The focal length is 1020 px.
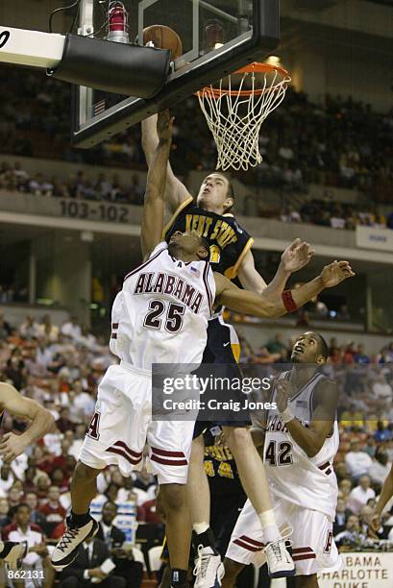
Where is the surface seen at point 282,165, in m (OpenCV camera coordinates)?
(1.91, -2.86, 22.64)

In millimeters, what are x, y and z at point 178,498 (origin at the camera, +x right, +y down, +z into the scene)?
(-101, 1134, 5645)

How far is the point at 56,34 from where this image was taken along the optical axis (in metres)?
5.83

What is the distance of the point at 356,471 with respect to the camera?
13.9 meters

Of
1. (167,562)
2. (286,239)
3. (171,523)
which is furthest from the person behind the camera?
(286,239)

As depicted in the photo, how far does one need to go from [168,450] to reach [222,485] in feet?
6.28

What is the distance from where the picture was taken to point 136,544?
10750mm

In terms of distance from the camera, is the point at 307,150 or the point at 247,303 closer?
the point at 247,303

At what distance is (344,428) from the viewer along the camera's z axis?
15.7 m

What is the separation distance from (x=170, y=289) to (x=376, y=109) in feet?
63.8

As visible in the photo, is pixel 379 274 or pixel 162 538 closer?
pixel 162 538

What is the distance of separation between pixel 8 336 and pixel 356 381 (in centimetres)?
626

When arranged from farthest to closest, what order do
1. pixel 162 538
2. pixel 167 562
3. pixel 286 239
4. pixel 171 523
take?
1. pixel 286 239
2. pixel 162 538
3. pixel 167 562
4. pixel 171 523

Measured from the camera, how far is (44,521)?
11.2 metres

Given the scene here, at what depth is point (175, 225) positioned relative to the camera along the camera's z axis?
22.0 ft

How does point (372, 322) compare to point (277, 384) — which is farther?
point (372, 322)

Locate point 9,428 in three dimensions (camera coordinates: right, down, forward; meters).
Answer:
(-2.51, 1.81, 13.59)

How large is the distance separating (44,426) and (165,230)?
62.2 inches

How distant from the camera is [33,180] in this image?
20.1 metres

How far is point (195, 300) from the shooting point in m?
5.87

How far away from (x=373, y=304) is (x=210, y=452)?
1654cm

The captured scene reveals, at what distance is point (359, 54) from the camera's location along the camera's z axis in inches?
903

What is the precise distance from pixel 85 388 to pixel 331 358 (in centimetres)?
539
